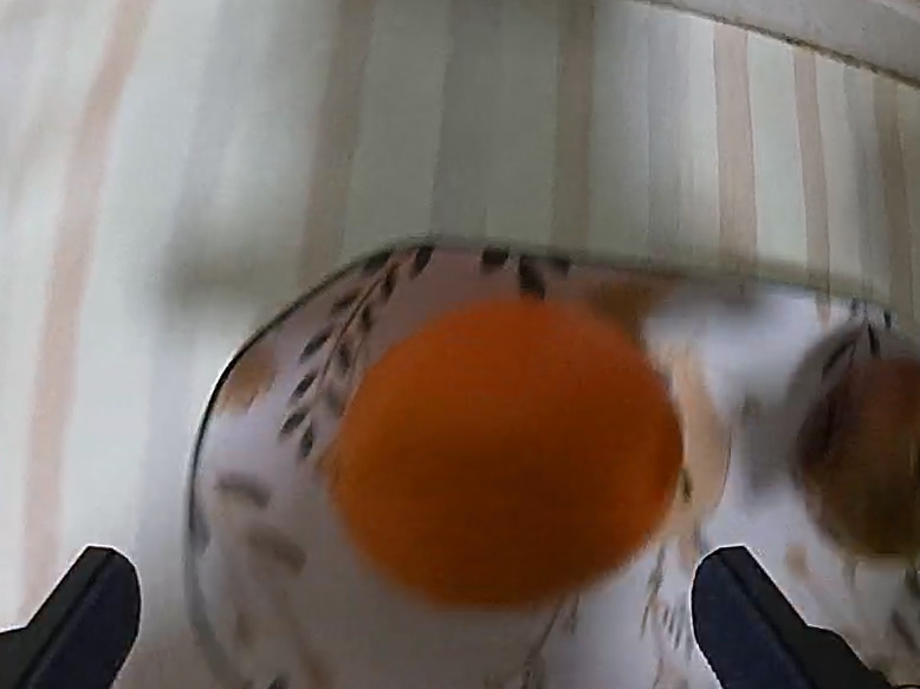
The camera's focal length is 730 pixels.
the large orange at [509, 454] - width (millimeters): 79
